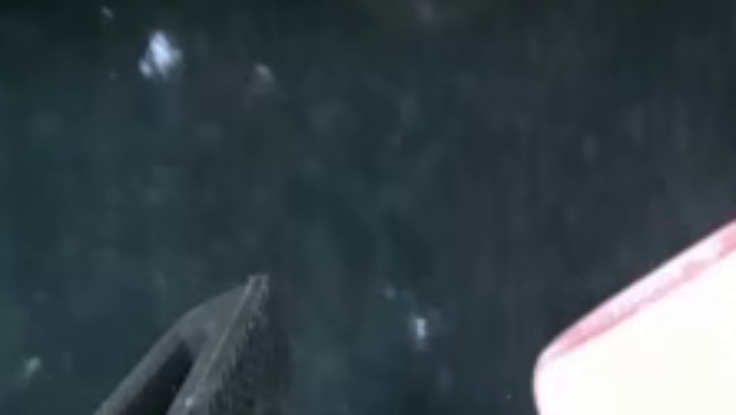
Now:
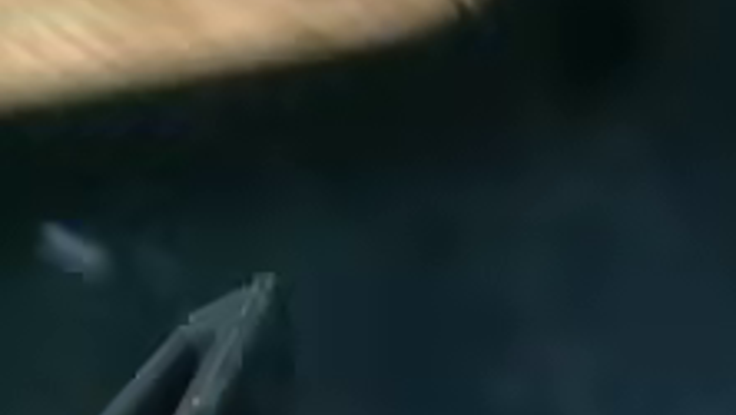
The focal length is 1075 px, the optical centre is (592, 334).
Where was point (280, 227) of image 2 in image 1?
[399, 38]
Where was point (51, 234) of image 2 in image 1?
[128, 21]
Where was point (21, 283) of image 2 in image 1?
[90, 78]
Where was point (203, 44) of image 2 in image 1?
out of view
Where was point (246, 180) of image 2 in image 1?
out of view
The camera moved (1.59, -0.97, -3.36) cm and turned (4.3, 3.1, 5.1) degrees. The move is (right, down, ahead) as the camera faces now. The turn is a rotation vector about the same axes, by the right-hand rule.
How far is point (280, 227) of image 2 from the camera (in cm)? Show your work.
Match in image 1: (399, 38)
Lens distortion: small
Without the rotation = (399, 38) rotated by (-4.3, -3.1, -5.1) degrees = (320, 141)
Disparity in y = 141 - 227 = -86 px
Pixels from centre = 141 - 334 = -193 px
Depth = (focal length × move down - pixels from centre × move ahead) / disparity = (1075 × (-0.97) - (-193) × (-3.36)) / (-86) = (-1042.75 - 648.48) / (-86) = -1691.23 / (-86) = 19.7 cm
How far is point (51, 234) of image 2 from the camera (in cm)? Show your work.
Match in image 1: (128, 21)
Lens distortion: small
Without the rotation = (128, 21) rotated by (-4.3, -3.1, -5.1) degrees = (43, 145)
Disparity in y = 145 - 234 = -89 px
Pixels from centre = 145 - 334 = -189 px
Depth = (focal length × move down - pixels from centre × move ahead) / disparity = (1075 × (-0.97) - (-189) × (-3.36)) / (-89) = (-1042.75 - 635.04) / (-89) = -1677.79 / (-89) = 18.9 cm
